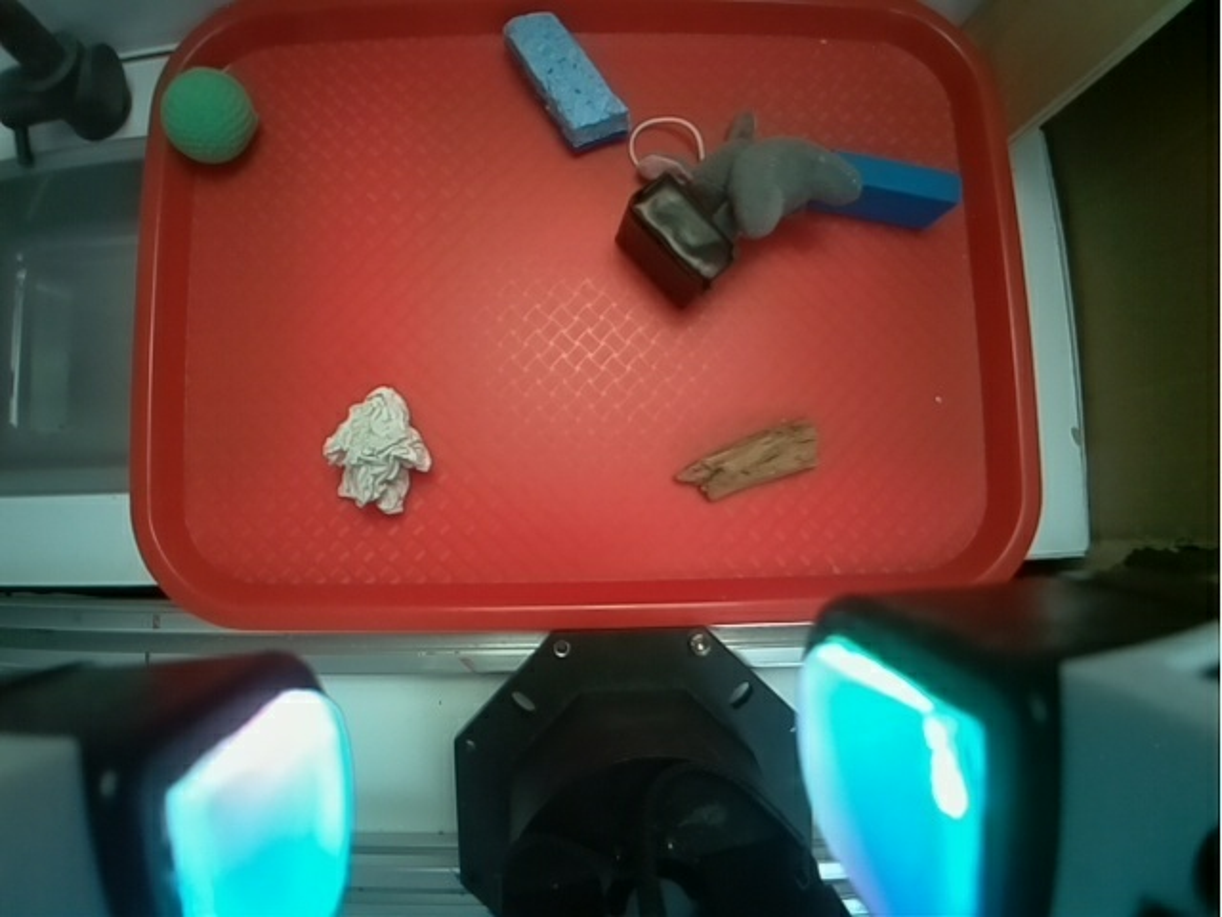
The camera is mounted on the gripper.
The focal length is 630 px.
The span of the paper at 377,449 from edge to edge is 1.4 in.
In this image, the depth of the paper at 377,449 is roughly 10.0 in.
